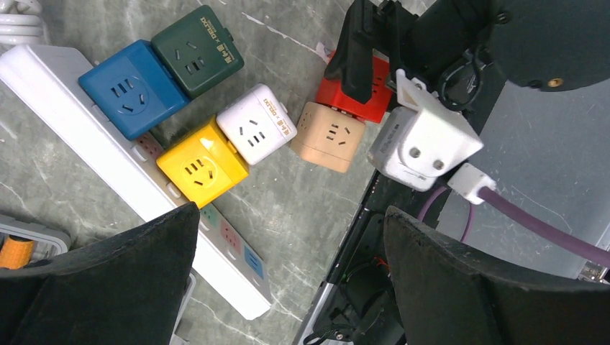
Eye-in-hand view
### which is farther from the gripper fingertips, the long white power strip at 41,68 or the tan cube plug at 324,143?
The long white power strip.

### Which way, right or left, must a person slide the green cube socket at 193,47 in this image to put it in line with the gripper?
Right.

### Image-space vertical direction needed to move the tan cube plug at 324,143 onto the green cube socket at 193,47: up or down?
Up.

